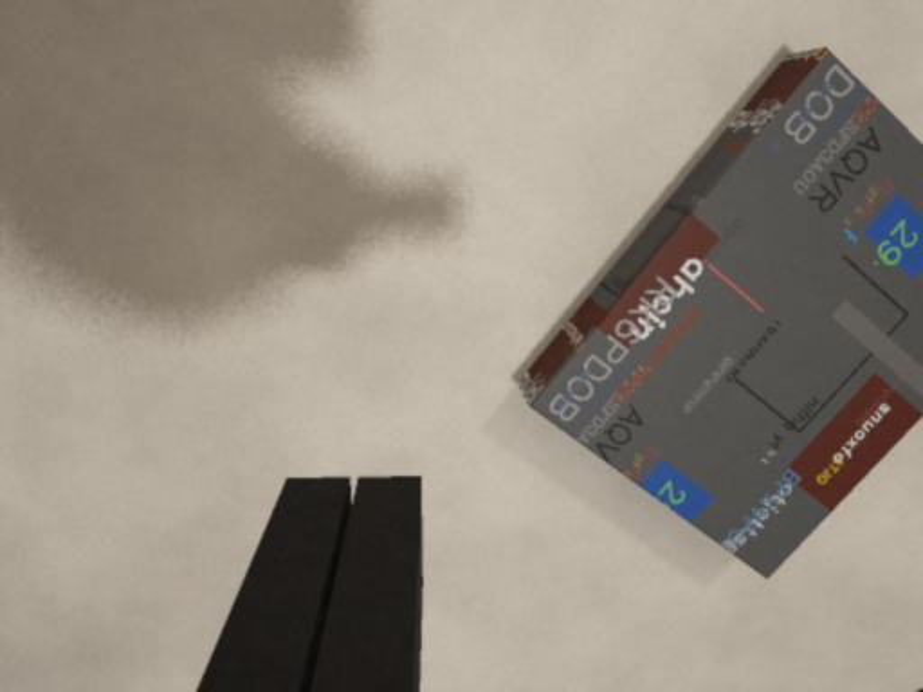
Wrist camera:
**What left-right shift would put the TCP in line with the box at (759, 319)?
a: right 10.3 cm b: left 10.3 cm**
a

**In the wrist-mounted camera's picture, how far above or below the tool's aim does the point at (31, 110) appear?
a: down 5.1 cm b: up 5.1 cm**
b

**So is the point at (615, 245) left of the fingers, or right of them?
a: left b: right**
b

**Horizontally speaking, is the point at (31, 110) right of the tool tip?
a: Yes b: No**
b

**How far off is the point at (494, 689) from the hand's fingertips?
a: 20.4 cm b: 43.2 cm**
a

